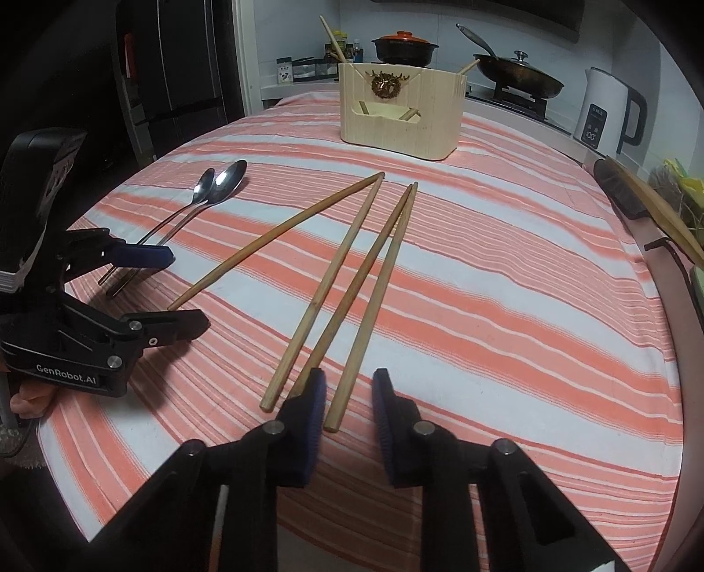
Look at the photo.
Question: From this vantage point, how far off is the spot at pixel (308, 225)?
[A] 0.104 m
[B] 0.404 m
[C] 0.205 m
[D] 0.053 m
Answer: [C] 0.205 m

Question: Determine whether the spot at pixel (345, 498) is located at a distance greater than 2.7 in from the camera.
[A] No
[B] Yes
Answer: [B] Yes

